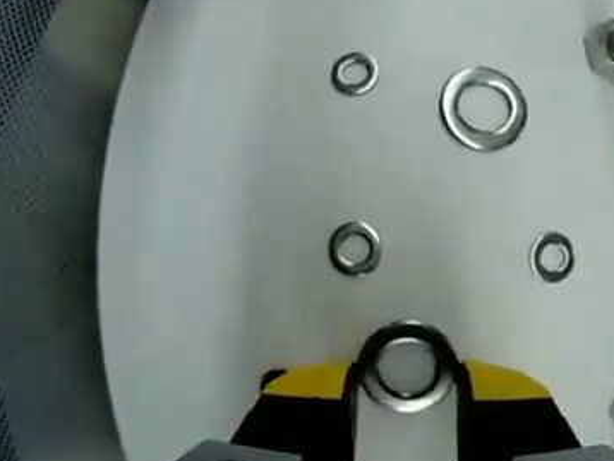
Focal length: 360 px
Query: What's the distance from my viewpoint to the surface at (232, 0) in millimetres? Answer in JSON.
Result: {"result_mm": 154}
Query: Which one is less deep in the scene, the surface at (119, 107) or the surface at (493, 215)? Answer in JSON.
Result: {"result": "surface at (493, 215)"}
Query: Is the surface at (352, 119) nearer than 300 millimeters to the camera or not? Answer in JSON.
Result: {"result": true}
